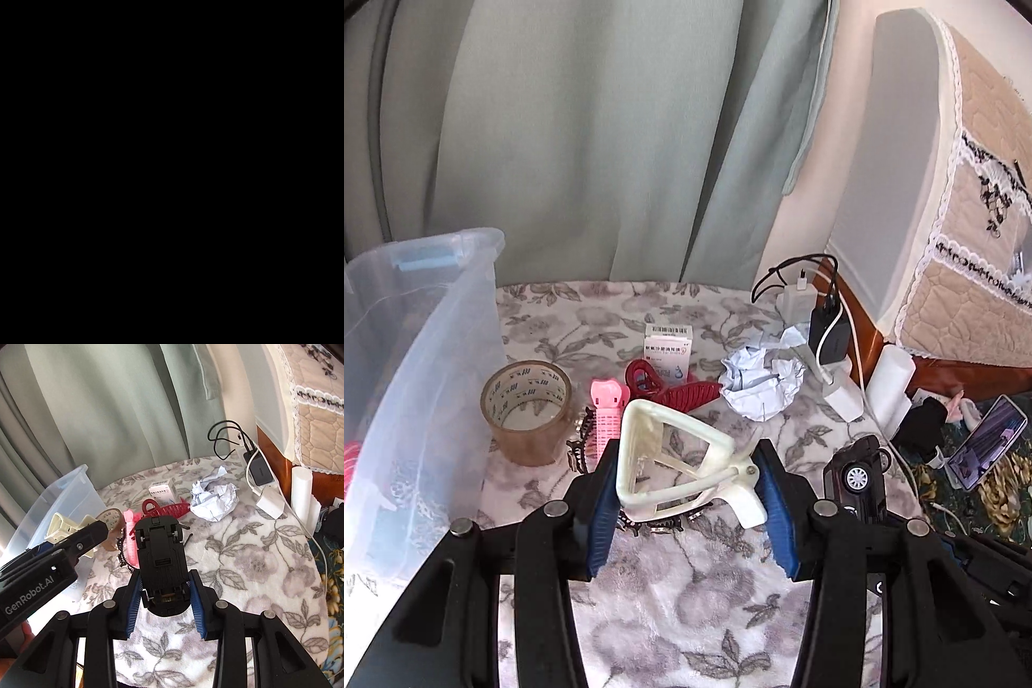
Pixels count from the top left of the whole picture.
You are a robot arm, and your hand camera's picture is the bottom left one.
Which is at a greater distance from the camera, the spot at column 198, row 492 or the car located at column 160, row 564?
The spot at column 198, row 492

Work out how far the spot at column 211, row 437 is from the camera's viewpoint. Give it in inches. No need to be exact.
17 inches

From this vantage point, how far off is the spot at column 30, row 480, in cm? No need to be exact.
40 centimetres

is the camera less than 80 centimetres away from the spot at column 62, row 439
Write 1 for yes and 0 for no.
1

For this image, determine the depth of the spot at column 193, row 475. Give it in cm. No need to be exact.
44 centimetres

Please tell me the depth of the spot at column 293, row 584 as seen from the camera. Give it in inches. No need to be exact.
7 inches

